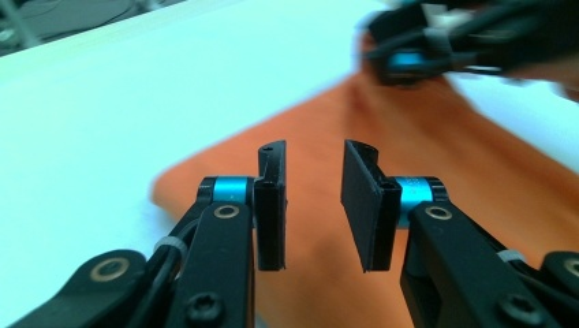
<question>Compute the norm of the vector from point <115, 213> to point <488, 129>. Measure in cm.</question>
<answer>25.4 centimetres.</answer>
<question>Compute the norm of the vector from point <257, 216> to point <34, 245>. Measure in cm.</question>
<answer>14.7 centimetres.</answer>
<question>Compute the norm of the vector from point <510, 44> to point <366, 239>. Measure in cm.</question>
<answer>12.2 centimetres.</answer>
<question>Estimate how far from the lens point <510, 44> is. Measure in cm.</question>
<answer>13.6 centimetres.</answer>
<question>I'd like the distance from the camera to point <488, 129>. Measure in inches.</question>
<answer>8.4 inches.</answer>
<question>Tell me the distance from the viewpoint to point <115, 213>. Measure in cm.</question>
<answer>16.9 centimetres.</answer>
